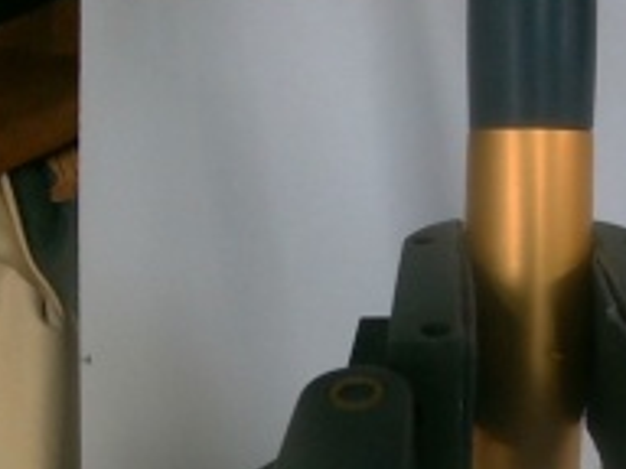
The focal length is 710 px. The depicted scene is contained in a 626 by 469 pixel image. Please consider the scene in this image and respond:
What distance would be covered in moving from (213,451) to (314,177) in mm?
75

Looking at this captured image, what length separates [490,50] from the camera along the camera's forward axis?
0.239ft

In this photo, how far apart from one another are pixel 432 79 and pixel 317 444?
0.155 m

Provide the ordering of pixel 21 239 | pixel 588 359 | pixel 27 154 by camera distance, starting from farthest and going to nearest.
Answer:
pixel 27 154 > pixel 21 239 > pixel 588 359

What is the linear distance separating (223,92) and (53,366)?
0.136 metres

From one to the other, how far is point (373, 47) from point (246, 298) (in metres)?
0.080

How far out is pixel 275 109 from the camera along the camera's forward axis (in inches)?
8.27

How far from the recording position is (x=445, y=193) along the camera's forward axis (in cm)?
18.7

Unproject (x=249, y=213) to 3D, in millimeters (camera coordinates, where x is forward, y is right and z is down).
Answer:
(202, -16, -6)

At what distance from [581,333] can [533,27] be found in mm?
34

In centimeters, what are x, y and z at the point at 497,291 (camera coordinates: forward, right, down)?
(7.6, 2.0, 0.6)

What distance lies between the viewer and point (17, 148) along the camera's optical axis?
354 millimetres

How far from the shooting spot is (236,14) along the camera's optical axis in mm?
225

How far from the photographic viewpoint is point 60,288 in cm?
31.7

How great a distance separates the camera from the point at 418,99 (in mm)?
198

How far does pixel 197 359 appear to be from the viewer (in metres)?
0.193

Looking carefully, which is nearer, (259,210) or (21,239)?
(259,210)

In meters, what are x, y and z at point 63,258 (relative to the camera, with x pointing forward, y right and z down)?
(0.327, -0.102, 0.010)

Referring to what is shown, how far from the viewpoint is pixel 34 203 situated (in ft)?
1.126

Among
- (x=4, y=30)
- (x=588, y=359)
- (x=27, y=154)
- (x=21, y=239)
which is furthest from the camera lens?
(x=4, y=30)

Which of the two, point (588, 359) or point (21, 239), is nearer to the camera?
point (588, 359)

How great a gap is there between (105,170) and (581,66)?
172mm

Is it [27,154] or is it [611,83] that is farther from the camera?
[27,154]
